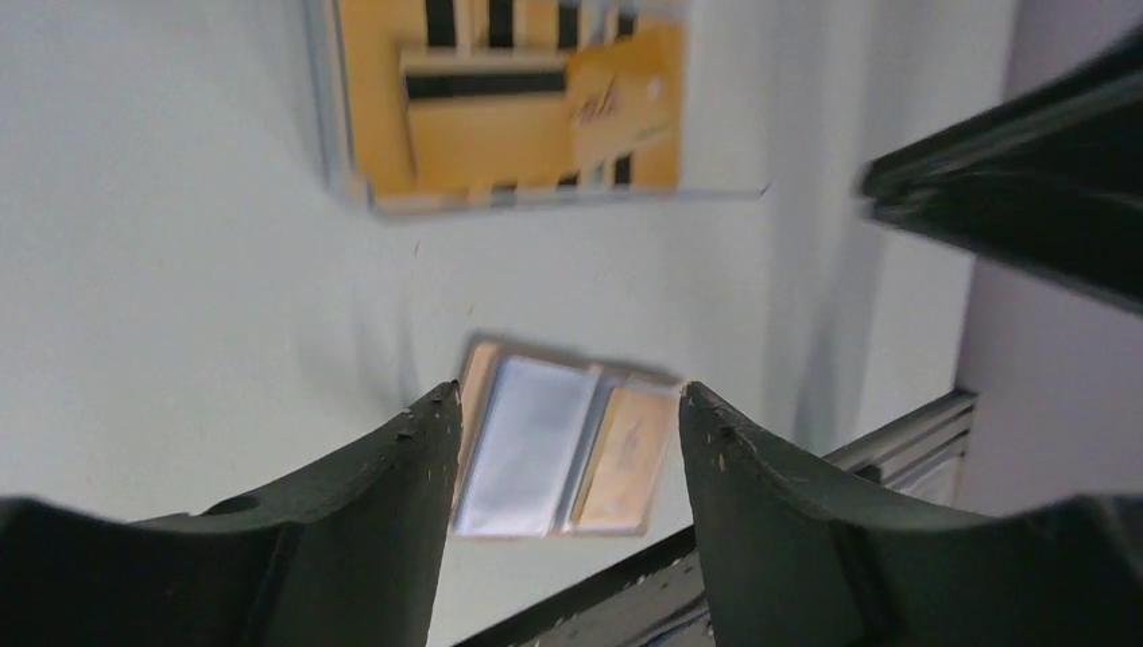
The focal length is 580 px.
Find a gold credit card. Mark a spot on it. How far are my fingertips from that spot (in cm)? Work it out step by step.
Where the fingertips would meet: at (569, 398), depth ≈ 14.9 cm
Gold credit card: at (489, 138), depth ≈ 25.1 cm
Ahead = object depth - fingertip depth = 25.1 - 14.9 = 10.2 cm
Right of the fingertips ≈ -3.6 cm
Down from the fingertips ≈ -10.0 cm
Distance = √(ahead² + right² + down²) = √(10.2² + (-3.6)² + (-10.0)²) = 14.7 cm
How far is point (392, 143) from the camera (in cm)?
22.5
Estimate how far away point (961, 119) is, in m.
0.516
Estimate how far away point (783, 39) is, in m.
0.364
